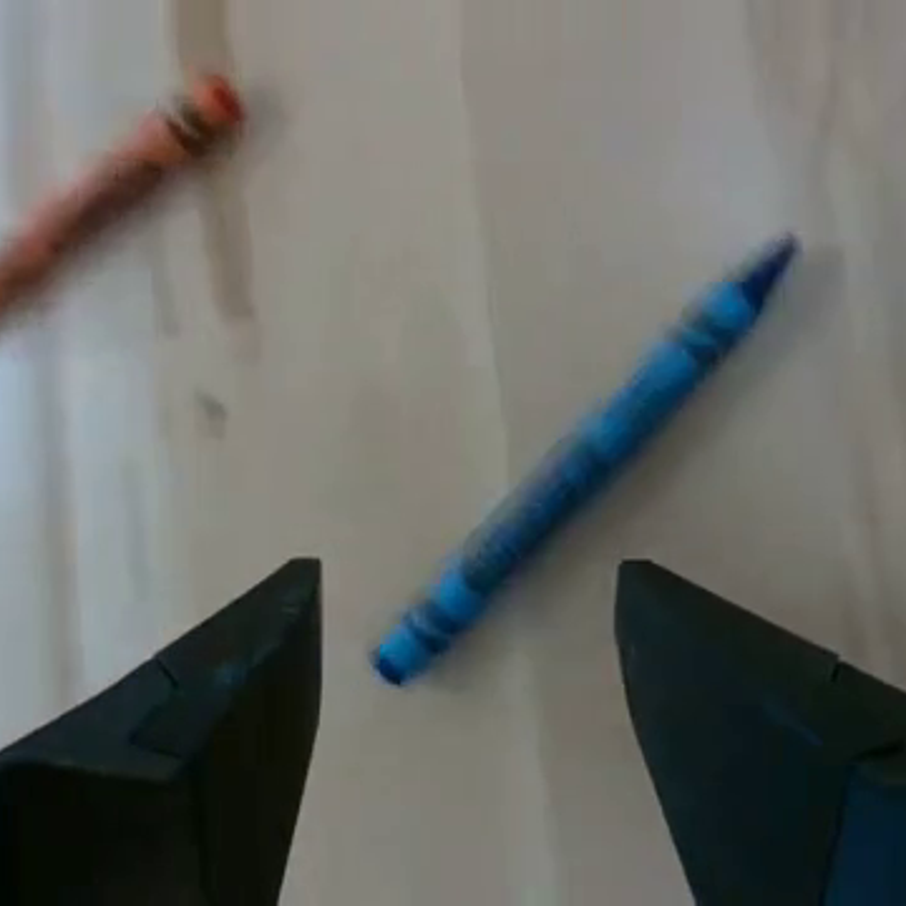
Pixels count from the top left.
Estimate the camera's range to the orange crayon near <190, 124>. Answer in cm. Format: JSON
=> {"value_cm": 15.6}
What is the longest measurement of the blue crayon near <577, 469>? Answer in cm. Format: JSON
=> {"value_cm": 9.4}
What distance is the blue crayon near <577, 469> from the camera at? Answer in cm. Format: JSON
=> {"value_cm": 12.8}
